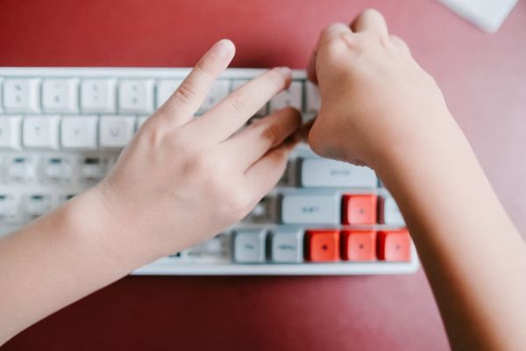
Weighing pixel <449, 209> against the orange keycap at pixel <323, 245> for camera distance, the nearer is pixel <449, 209>.
Of pixel <145, 243> and pixel <351, 300>, the camera is closer to pixel <145, 243>.
From the viewpoint of this photo, the keycap at pixel <335, 174> is 39.0 centimetres away.
